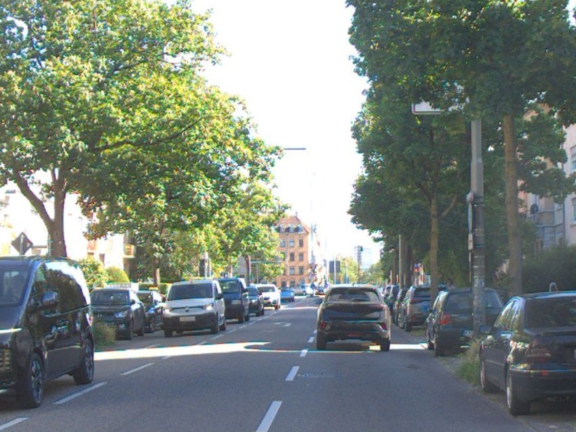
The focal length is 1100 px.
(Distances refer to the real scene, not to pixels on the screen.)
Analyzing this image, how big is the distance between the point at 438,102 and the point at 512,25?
3.14 m

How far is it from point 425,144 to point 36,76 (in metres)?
11.5

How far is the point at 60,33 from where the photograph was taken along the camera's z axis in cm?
3154

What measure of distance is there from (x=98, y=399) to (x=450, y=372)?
663cm

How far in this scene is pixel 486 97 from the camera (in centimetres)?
1529

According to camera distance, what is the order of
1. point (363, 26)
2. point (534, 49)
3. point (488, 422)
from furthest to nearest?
point (363, 26), point (534, 49), point (488, 422)

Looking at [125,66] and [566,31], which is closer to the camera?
[566,31]

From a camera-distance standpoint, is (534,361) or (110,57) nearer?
(534,361)

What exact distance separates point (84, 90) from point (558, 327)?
1943cm

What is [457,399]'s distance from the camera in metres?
14.6

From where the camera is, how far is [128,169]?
105ft

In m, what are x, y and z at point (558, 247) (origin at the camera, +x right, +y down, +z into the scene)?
(13.99, 1.54, 55.93)

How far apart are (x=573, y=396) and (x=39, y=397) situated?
273 inches

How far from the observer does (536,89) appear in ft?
51.1

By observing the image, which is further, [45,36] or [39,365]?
[45,36]

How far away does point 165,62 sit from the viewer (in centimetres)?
3233

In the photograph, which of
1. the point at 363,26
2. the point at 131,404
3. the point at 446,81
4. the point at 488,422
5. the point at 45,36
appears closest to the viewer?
the point at 488,422

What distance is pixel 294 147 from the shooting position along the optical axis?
5325cm

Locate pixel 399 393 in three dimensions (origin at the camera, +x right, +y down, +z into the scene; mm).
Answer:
(1555, 2378, 15196)

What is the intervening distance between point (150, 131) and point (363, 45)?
14.5 meters

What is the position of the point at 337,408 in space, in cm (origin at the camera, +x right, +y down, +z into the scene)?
(61, 228, 1349)

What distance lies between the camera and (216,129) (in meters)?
31.0

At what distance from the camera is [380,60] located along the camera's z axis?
18770 mm
